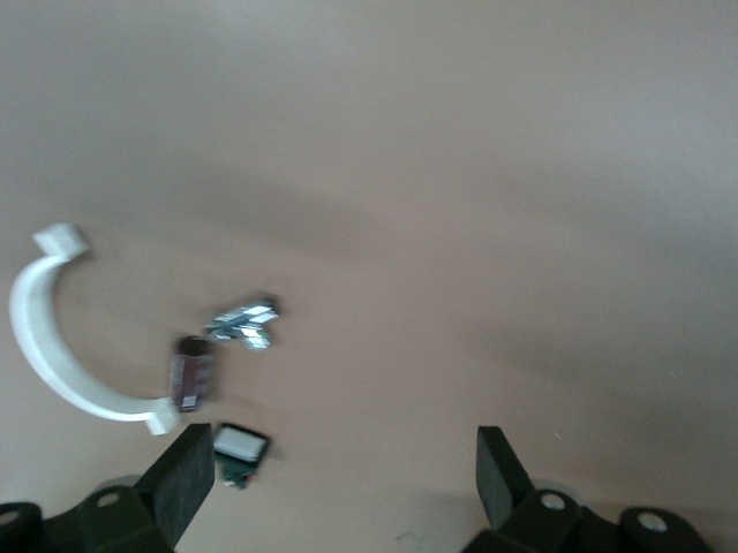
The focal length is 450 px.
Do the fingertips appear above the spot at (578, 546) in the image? yes
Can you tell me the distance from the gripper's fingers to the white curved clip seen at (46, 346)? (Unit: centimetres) 37 centimetres
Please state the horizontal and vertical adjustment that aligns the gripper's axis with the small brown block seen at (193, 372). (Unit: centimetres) 14 centimetres left / 3 centimetres down
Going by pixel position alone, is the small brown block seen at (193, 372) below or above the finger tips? above
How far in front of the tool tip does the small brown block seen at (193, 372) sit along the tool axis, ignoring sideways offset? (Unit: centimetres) 20 centimetres
